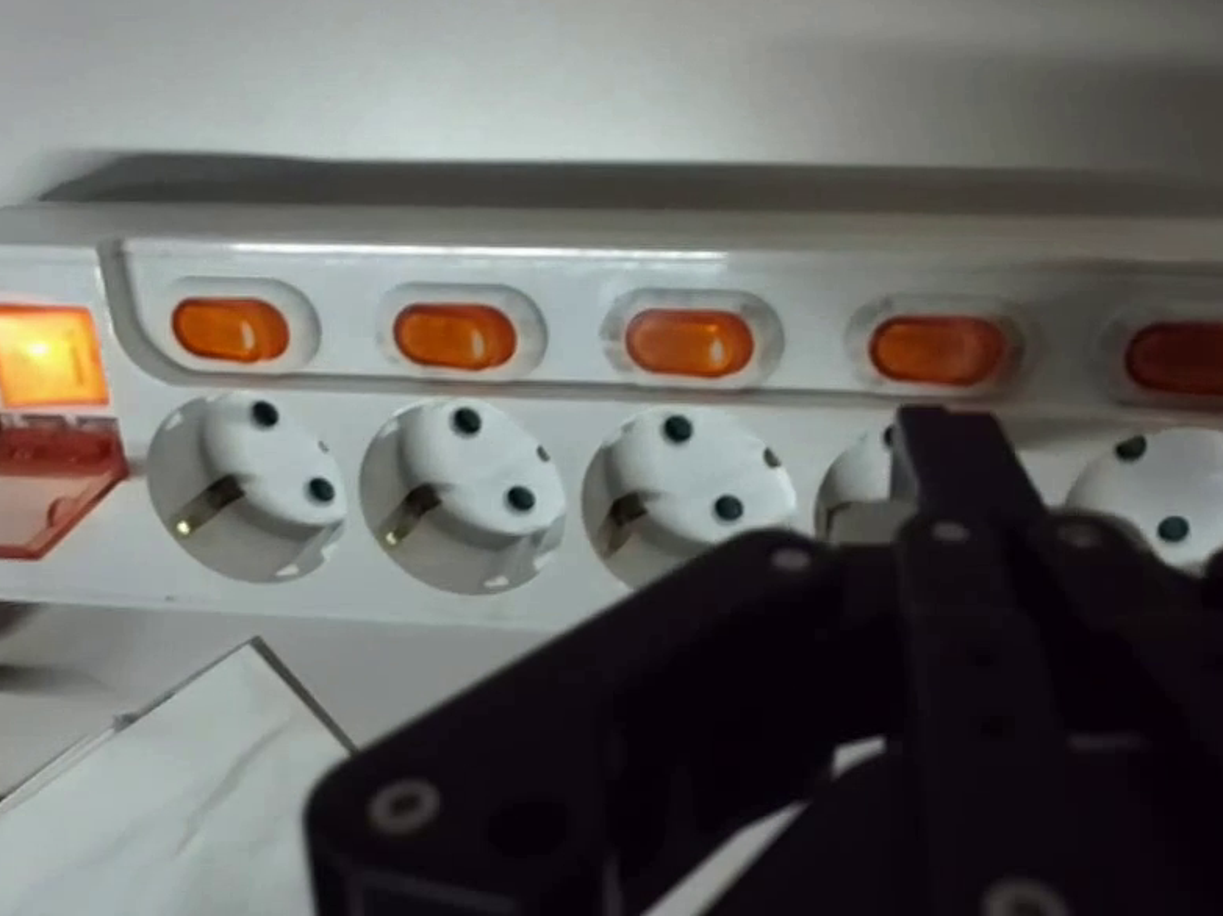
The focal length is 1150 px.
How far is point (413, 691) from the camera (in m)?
0.28
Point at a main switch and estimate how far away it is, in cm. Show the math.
Pixel: (46, 357)
Edge pixels: (42, 304), (46, 406)
Size in the image = sqrt((46 - 42)^2 + (406 - 304)^2) = 102 px
Physical size: about 2.0 cm
Depth = focal length * physical size / size in the image = 1150 * 2.0 / 102 = 22.5 cm
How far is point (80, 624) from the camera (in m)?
0.28
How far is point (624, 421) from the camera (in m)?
0.20
